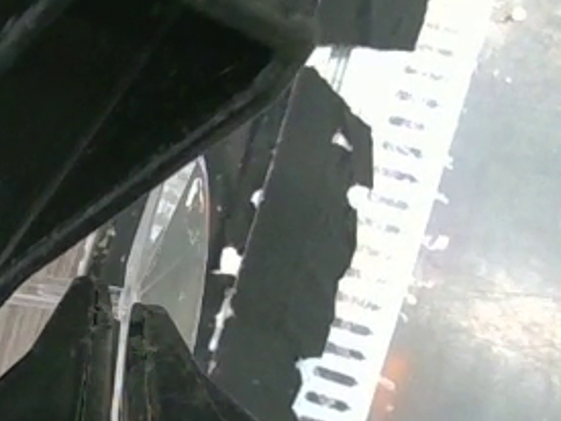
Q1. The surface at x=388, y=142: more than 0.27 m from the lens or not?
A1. yes

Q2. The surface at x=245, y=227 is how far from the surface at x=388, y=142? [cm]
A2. 7.0 cm

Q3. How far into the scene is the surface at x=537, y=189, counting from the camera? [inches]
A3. 15.0 in

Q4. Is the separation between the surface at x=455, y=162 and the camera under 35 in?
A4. yes

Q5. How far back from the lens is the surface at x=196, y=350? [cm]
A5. 38.2 cm

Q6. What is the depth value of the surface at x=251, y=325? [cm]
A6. 38.0 cm

